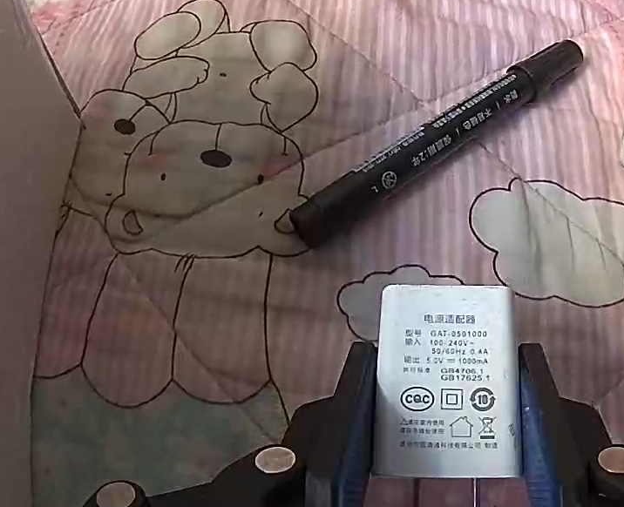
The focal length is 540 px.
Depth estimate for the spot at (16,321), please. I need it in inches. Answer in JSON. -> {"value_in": 5.7}
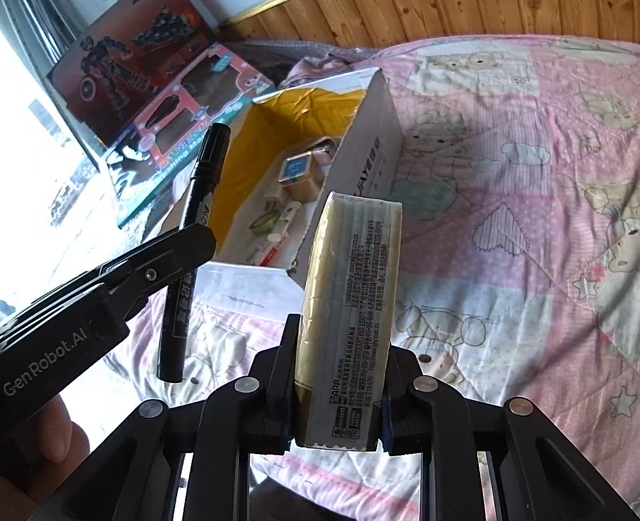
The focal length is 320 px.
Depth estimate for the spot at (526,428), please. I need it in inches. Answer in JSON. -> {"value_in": 2.2}
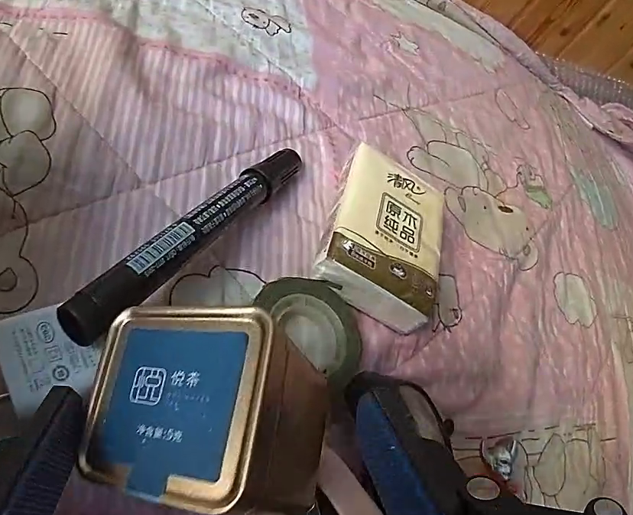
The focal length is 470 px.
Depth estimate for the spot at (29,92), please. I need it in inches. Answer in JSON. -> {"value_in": 6.6}
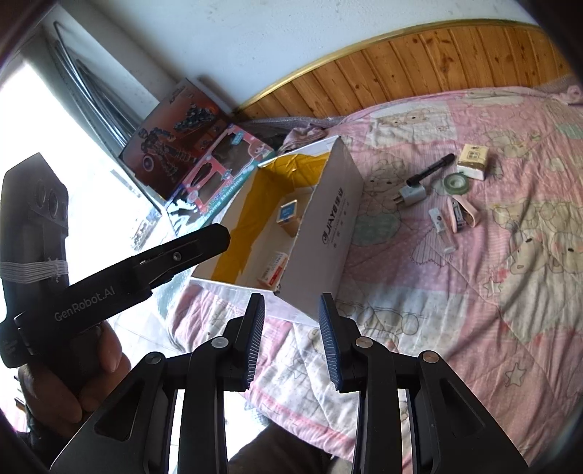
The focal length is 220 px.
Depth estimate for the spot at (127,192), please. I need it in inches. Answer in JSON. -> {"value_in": 147.5}
